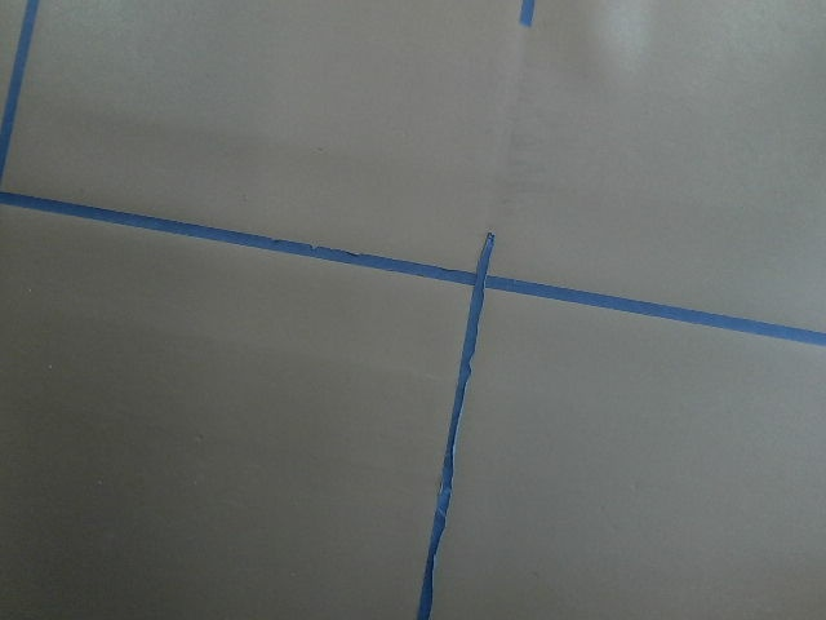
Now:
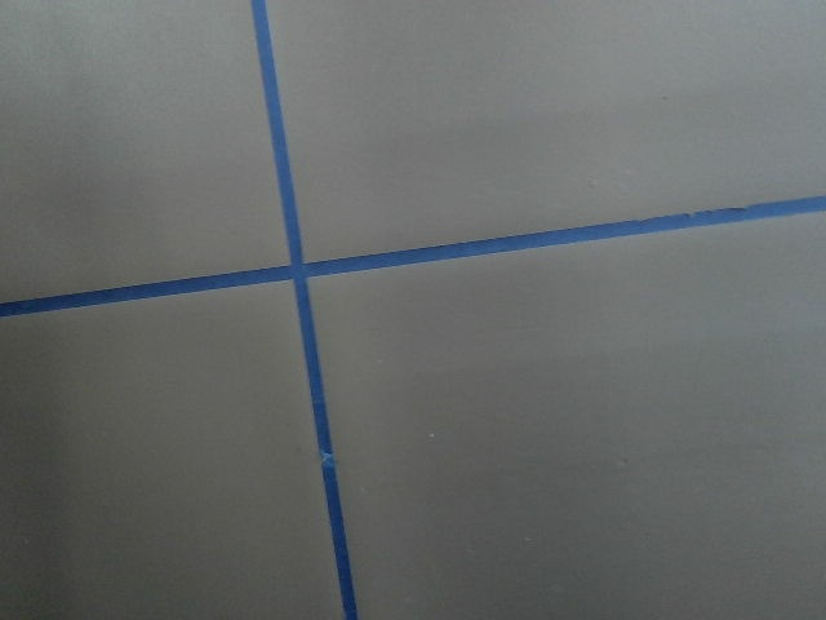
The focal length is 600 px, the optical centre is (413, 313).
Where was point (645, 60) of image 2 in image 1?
[314, 116]
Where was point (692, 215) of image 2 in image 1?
[314, 247]
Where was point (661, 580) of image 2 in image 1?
[200, 553]
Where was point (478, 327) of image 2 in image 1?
[118, 286]
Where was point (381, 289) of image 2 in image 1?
[51, 231]
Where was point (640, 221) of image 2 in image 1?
[273, 240]
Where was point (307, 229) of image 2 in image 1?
[11, 164]
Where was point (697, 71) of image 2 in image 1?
[350, 137]
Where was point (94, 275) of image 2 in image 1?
out of view
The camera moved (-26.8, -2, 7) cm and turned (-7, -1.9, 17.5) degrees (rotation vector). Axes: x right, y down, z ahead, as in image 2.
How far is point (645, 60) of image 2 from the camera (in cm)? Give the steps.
In image 1: (314, 116)
Lens distortion: small
Without the rotation = (314, 116) rotated by (7, 1.9, -17.5) degrees = (262, 72)
Shift in x = 262 − 645 = -383 px
Pixels from centre = 262 − 413 = -151 px
Depth = (focal length × move right − pixels from centre × move ahead) ÷ shift = (600 × (-26.8) − (-151) × 7) ÷ (-383) = (-16080 − (-1057)) ÷ (-383) = -15023 ÷ (-383) = 39.2 cm
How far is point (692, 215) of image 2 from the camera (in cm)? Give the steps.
In image 1: (314, 247)
Lens distortion: small
Without the rotation = (314, 247) rotated by (7, 1.9, -17.5) degrees = (306, 204)
Shift in x = 306 − 692 = -386 px
Pixels from centre = 306 − 413 = -107 px
Depth = (focal length × move right − pixels from centre × move ahead) ÷ shift = (600 × (-26.8) − (-107) × 7) ÷ (-386) = (-16080 − (-749)) ÷ (-386) = -15331 ÷ (-386) = 39.7 cm
